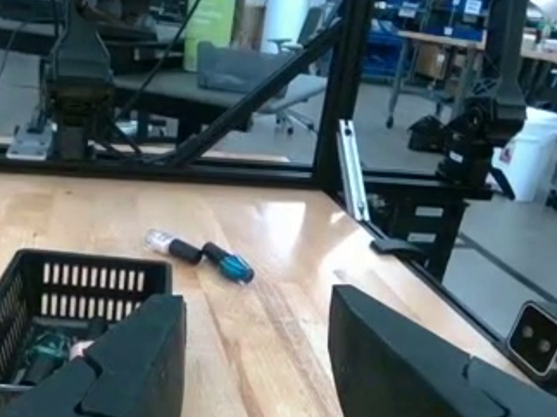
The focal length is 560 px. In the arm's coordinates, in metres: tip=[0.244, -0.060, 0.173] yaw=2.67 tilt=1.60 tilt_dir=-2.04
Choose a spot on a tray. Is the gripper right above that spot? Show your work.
Tray: pixel (57, 321)
Spot straight below the gripper: below the picture
Offset right in the picture ≈ -0.106 m
Offset up in the picture ≈ 0.284 m
Picture right, in the arm's axes = (cos(yaw), sin(yaw)) = (cos(2.67), sin(2.67)) = (-0.891, 0.454)
Picture up, in the arm's axes = (-sin(yaw), cos(yaw)) = (-0.454, -0.891)
Move = offset right × picture right + offset up × picture up = -0.106 × (-0.891, 0.454) + 0.284 × (-0.454, -0.891) = (-0.034, -0.301) m
Target = tip + move = (0.244, -0.060) + (-0.034, -0.301) = (0.210, -0.361) m
Distance to move = √((-0.034)² + (-0.301)²) = 0.303 m
Lined up (within 0.02 m)? 0.303 ≥ 0.02, so no
